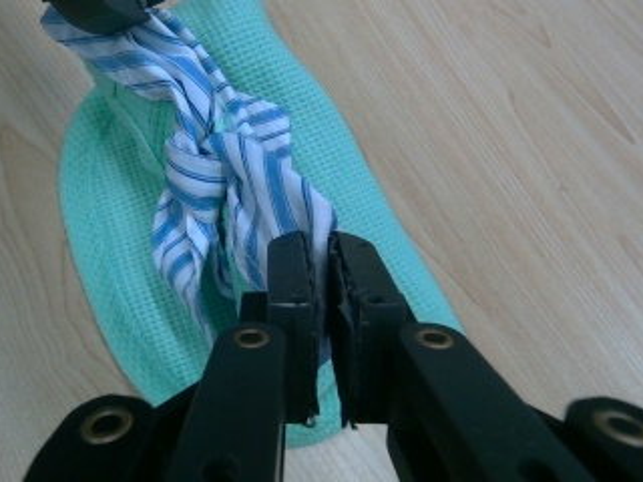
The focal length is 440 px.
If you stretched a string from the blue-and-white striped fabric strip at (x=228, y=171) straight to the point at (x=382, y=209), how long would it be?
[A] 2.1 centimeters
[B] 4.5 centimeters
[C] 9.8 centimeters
C
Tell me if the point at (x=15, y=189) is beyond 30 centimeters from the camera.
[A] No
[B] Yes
A
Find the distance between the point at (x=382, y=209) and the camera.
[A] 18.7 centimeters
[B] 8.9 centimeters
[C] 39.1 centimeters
A
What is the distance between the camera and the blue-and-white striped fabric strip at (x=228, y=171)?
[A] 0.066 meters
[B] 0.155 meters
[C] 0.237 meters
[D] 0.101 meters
D
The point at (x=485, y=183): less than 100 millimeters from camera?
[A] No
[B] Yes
A
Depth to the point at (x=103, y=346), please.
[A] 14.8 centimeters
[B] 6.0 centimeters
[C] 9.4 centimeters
A
